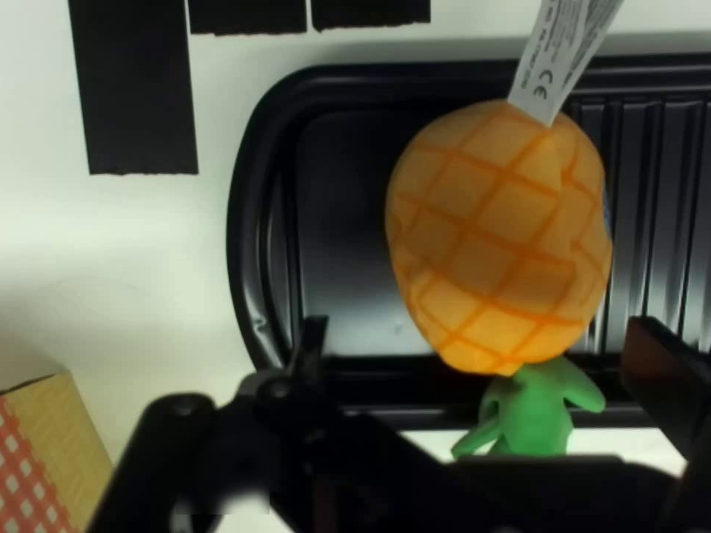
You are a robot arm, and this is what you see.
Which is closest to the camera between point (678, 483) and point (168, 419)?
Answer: Point (678, 483), by the look of it.
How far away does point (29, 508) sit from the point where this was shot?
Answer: It's roughly 20.9 cm from the lens.
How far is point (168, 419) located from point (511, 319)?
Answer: The distance is about 11.0 cm.
